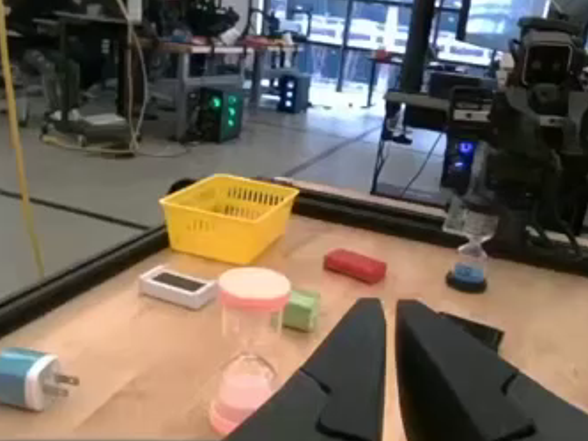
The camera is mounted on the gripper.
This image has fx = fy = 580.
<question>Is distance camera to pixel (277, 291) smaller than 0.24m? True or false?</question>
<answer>false</answer>
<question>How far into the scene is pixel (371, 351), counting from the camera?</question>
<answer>8.1cm, roughly.</answer>
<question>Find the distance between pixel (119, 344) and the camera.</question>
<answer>Pixel (119, 344) sits about 45.1cm away.</answer>
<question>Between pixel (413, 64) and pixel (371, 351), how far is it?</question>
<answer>121.8cm</answer>
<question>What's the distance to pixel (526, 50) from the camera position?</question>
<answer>It's about 56.5cm away.</answer>
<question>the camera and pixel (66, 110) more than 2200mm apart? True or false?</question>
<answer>true</answer>
